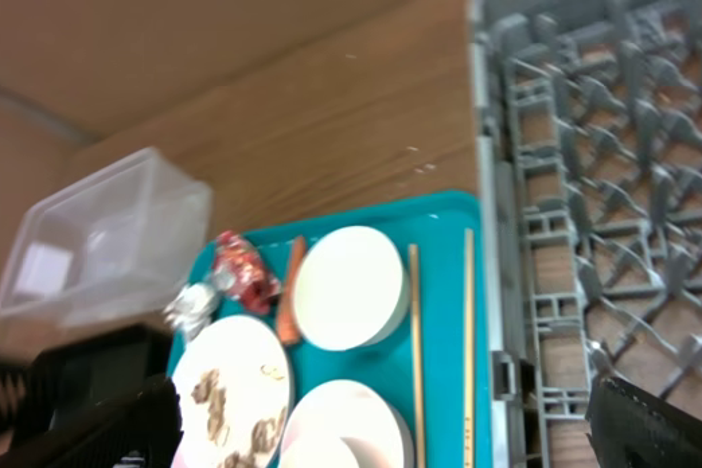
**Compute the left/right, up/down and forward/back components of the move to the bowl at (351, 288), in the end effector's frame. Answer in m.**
0.033 to the left / 0.140 down / 0.282 forward

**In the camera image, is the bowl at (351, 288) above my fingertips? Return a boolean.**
true

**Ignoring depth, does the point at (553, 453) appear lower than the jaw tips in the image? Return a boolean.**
true

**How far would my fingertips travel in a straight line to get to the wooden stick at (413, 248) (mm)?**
342

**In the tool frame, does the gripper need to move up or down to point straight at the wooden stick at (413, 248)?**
down

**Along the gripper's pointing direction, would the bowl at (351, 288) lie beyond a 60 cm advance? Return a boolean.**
false

